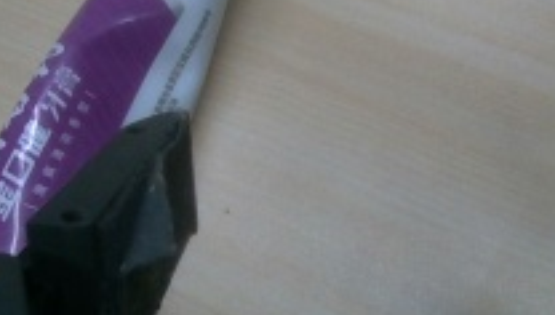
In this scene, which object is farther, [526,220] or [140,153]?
[526,220]

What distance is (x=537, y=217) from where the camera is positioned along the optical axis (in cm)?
14.1

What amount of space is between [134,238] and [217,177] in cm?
7.5

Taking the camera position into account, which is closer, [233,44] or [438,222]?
[438,222]

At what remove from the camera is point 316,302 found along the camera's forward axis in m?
0.137

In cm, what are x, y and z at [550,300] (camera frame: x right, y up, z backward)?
(6.3, -3.3, -13.2)

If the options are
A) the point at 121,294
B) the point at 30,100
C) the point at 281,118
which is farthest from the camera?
the point at 281,118

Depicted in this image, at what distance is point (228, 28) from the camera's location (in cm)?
17.8

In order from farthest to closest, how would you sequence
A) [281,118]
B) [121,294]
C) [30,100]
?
1. [281,118]
2. [30,100]
3. [121,294]

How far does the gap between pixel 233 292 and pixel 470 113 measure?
79mm

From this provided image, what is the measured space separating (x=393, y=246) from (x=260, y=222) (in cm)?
3.3

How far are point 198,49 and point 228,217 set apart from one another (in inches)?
1.75

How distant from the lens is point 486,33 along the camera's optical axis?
0.554 ft

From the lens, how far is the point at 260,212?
0.487ft

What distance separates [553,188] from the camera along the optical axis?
0.144 m

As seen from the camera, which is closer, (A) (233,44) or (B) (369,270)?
(B) (369,270)

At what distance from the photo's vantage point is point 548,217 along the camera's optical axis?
0.462 ft

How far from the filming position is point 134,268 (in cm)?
7.9

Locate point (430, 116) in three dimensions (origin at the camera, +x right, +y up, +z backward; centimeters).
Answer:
(4.3, 1.1, -15.7)

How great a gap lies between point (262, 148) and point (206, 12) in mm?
39

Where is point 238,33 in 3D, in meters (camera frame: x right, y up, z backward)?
(-0.011, 0.038, -0.176)

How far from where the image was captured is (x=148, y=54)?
147 mm

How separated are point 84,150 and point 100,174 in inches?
2.21
